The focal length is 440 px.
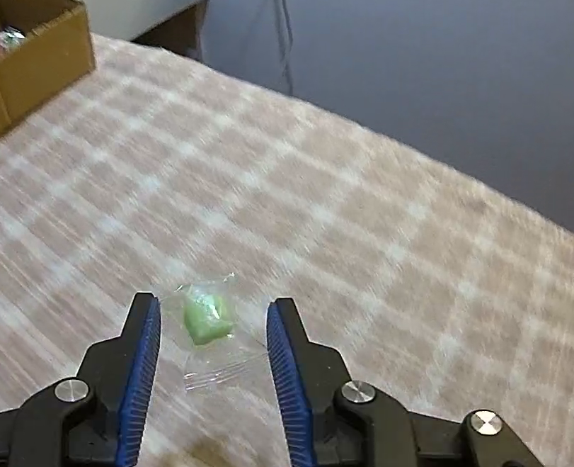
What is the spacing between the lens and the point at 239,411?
0.185m

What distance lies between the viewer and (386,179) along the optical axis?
11.17 inches

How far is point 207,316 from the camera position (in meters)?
0.126

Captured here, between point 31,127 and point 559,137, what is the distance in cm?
72.3

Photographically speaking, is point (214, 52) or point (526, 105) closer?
point (526, 105)

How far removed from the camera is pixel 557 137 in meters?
0.600

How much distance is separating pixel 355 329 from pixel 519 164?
60.4 centimetres

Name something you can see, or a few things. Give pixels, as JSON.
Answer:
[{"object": "clear wrapper", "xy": [207, 318]}]

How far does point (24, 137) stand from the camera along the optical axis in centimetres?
27.3

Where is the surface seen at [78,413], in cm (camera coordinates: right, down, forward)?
(-3.7, 3.5, 6.9)

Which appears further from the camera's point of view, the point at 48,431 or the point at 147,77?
the point at 147,77

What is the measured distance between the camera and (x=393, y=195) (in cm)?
27.5

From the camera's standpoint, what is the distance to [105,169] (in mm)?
263

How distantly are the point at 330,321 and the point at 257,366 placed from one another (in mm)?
44

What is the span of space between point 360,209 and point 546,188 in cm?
58.3

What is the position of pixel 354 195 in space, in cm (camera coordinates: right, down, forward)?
(4.3, -2.4, 27.2)

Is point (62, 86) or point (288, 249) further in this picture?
point (62, 86)

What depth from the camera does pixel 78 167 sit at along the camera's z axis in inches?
10.27
